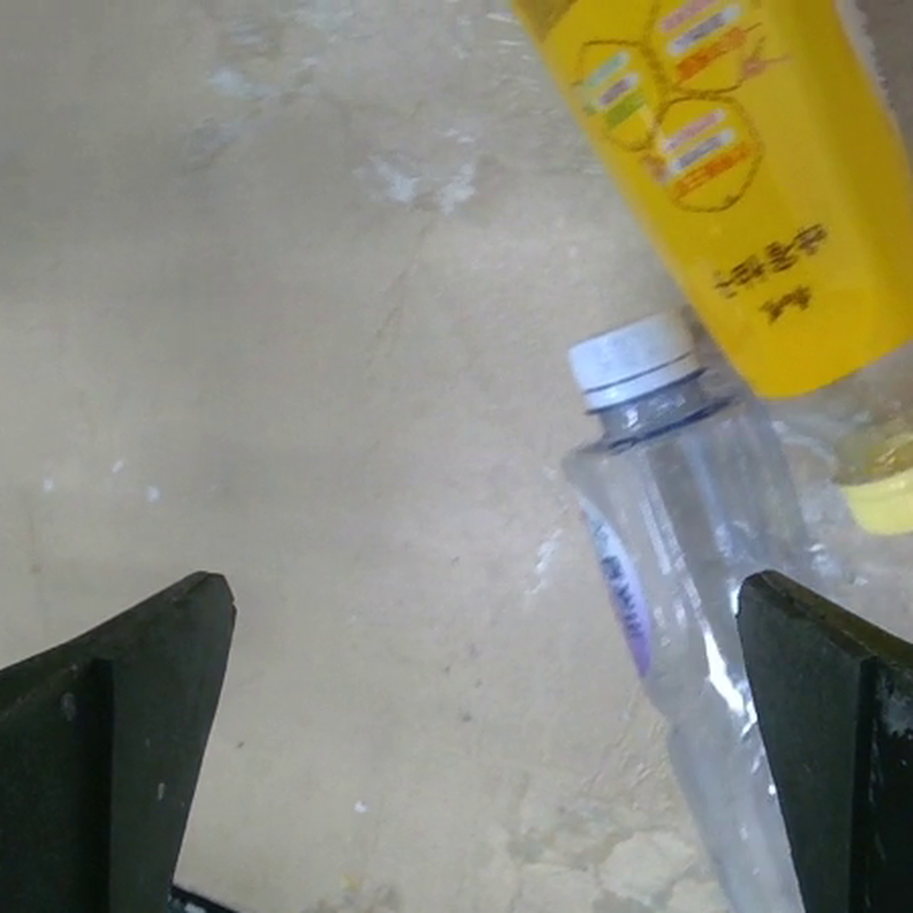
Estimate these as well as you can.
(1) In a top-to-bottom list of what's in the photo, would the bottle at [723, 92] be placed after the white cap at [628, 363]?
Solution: No
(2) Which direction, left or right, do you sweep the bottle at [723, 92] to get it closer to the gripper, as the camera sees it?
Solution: Left
